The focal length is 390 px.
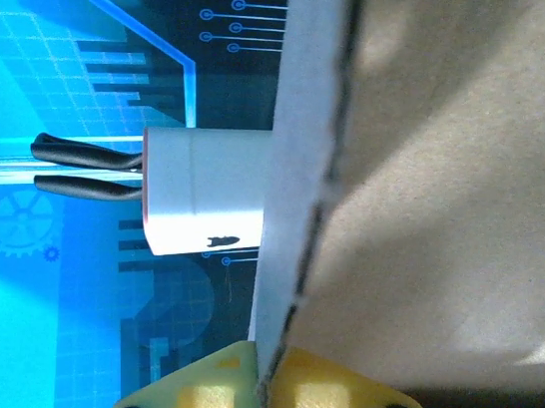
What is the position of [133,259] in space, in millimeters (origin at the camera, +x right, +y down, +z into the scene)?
(-272, 109, 749)

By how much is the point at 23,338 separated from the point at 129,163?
454 mm

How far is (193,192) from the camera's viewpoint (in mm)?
414

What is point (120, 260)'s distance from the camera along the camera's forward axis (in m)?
0.744

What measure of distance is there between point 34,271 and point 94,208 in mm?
160

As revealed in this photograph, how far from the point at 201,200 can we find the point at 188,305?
390mm

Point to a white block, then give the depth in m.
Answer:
(203, 191), 0.417 m

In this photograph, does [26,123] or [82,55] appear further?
[26,123]

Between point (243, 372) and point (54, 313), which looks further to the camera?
point (54, 313)

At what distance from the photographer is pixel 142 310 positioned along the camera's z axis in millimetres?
718

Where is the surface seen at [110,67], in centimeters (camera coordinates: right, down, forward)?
(-23.6, -19.8, 56.4)

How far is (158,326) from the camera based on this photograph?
2.342 feet

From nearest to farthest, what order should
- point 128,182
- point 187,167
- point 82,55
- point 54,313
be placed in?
point 187,167 → point 128,182 → point 82,55 → point 54,313

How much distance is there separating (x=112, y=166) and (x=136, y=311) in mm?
378

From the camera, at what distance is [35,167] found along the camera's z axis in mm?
750

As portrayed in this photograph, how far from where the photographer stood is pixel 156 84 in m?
0.609

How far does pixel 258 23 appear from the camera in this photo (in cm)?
51.9

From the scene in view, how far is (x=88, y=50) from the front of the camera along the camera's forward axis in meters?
0.529
